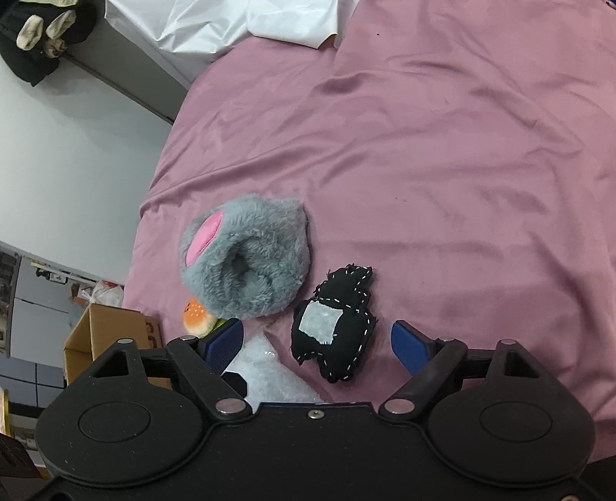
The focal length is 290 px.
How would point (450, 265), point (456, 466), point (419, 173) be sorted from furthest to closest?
point (419, 173), point (450, 265), point (456, 466)

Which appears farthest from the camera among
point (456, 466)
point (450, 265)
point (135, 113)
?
point (135, 113)

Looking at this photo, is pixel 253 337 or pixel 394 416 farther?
pixel 253 337

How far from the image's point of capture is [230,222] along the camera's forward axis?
0.157 m

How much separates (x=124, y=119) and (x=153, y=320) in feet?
4.238

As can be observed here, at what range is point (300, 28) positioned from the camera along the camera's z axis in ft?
0.930

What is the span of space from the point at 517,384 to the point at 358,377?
104 mm

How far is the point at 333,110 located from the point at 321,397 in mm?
217

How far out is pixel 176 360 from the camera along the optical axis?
74 millimetres

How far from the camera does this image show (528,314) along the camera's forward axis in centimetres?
10.4

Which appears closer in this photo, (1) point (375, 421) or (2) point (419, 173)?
(1) point (375, 421)

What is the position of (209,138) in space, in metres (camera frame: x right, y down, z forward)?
(-0.140, -0.152, 0.337)

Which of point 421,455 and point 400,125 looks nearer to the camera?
point 421,455

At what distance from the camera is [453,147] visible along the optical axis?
15.2cm

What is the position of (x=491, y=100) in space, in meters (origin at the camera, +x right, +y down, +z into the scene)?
(0.114, -0.100, 0.142)

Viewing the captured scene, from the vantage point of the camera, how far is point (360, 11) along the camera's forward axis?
0.240 meters

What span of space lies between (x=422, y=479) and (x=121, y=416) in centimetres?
6.1

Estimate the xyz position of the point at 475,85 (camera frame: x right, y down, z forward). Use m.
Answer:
(0.109, -0.116, 0.150)

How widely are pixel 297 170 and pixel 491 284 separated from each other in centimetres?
16.7

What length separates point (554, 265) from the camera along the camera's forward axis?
0.324 feet

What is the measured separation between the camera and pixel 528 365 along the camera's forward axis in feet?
0.216

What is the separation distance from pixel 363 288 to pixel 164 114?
154.4 centimetres

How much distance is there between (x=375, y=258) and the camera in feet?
0.537
